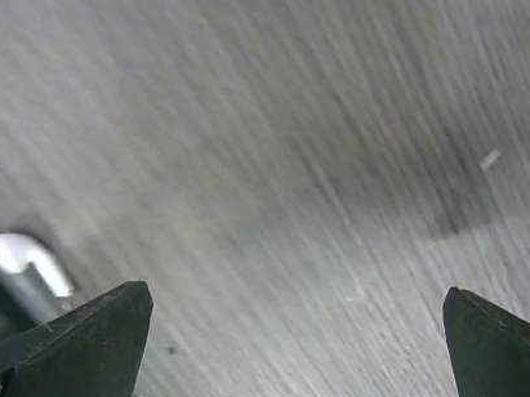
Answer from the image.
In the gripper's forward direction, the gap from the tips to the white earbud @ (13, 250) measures 30 millimetres.
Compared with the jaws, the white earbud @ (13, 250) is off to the left.
